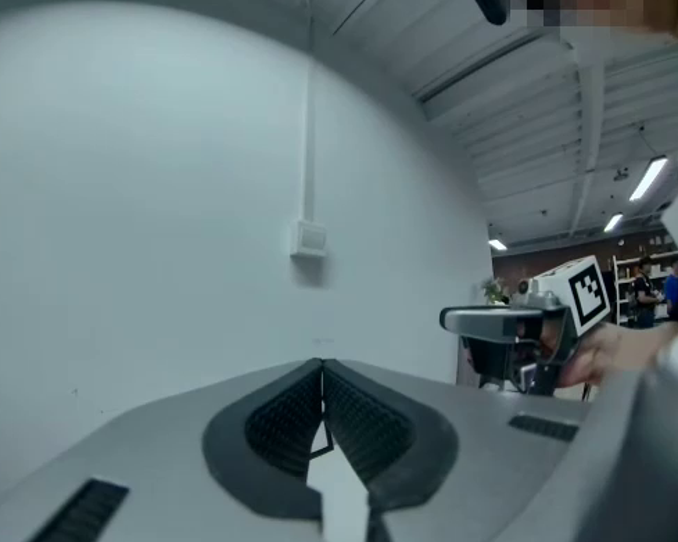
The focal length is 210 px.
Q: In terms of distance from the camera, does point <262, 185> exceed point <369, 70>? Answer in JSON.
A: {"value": false}
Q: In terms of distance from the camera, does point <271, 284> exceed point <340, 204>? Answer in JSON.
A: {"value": false}
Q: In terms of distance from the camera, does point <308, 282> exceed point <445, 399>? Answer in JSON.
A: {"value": true}
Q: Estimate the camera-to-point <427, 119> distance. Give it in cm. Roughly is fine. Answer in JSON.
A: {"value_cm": 127}
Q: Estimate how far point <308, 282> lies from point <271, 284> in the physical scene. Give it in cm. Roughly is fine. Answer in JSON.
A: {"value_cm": 10}
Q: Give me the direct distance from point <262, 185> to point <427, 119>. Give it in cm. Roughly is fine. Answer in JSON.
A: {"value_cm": 145}
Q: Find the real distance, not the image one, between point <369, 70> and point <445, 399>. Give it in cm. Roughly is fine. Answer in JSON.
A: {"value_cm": 149}
